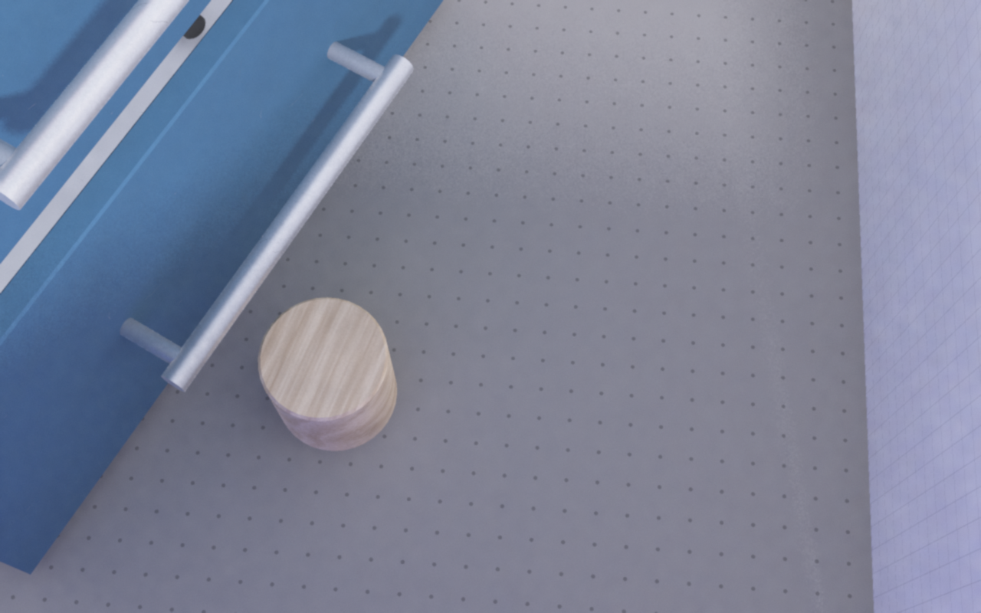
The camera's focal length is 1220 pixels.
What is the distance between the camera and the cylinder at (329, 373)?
509 mm
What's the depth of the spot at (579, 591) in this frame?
528 mm
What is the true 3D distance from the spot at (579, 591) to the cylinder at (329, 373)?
144 mm
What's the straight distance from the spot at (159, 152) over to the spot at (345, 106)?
150 mm
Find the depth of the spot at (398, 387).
561 mm
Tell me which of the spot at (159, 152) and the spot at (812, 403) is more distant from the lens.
the spot at (812, 403)
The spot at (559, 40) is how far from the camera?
628 mm
